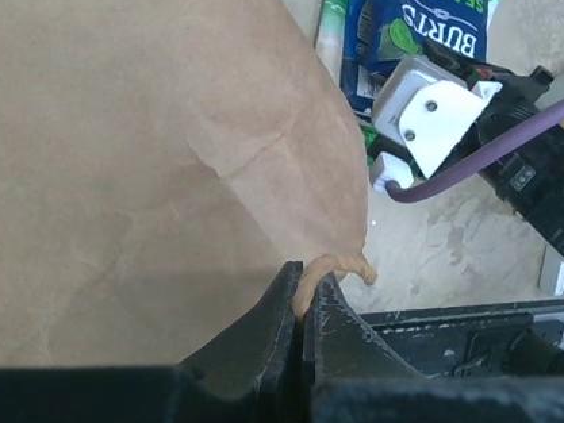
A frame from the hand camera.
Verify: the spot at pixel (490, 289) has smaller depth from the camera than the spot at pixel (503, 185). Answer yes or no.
no
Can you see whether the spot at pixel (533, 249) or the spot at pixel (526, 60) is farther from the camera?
the spot at pixel (533, 249)
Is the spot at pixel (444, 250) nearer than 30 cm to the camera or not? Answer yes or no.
no
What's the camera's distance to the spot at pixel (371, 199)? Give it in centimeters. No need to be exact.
50 cm
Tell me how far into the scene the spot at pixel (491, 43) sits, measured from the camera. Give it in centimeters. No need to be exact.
52 cm
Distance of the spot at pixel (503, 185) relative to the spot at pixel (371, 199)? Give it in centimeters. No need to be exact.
20 cm
